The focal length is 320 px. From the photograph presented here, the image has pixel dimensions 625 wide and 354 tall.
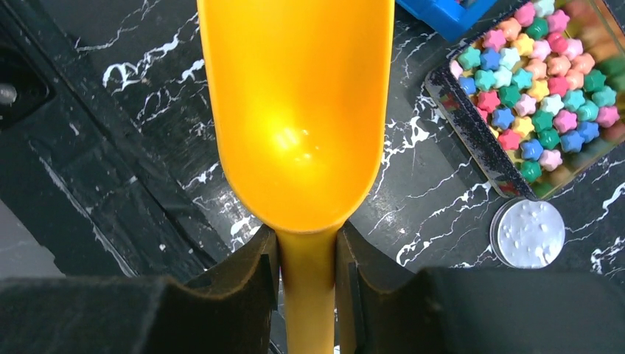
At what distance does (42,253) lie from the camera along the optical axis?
325mm

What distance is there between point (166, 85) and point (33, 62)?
13.5cm

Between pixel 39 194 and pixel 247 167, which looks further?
pixel 39 194

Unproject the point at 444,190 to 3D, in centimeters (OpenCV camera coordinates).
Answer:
(14.7, 1.2, 35.8)

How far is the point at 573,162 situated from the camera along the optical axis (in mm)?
346

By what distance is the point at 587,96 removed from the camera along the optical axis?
36.0 cm

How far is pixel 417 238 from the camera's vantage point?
358mm

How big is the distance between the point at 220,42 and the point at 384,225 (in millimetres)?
294

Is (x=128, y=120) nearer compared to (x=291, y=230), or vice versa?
(x=291, y=230)

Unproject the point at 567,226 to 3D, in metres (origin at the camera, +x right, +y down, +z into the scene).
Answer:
(0.299, 0.054, 0.372)

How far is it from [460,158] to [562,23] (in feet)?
0.589

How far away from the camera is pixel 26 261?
0.324m

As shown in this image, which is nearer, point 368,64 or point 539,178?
point 368,64

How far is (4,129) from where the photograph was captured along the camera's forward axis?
1.050 ft

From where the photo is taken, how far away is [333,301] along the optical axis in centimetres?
13.9

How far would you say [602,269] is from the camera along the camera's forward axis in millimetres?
378

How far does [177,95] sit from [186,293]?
333 mm
